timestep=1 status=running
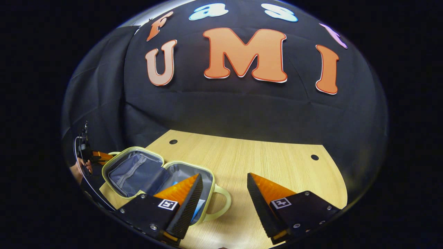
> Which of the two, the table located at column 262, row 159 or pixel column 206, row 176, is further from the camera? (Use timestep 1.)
The table located at column 262, row 159.
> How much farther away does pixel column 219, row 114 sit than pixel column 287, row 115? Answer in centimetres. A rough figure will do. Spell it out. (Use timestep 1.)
Nine centimetres.
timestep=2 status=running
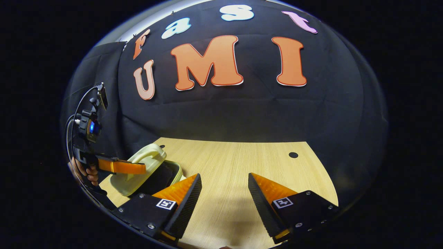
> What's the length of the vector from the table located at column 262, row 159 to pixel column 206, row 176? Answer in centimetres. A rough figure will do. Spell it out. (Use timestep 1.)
Twenty-seven centimetres.
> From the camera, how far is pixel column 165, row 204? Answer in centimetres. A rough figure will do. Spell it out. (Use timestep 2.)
Six centimetres.
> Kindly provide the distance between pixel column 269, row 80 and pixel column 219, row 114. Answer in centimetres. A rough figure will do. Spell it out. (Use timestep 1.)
Thirty centimetres.
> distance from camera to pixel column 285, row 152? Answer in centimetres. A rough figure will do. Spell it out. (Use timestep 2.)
Fifty centimetres.
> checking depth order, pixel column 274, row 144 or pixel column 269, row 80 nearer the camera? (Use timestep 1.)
Pixel column 269, row 80.
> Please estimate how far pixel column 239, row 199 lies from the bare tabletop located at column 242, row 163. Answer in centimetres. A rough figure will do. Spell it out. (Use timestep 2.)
Twenty-one centimetres.
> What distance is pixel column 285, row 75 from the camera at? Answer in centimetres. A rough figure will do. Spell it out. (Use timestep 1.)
Thirty-five centimetres.
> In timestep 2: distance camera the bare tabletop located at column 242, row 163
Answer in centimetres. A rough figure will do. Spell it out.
Forty-nine centimetres.
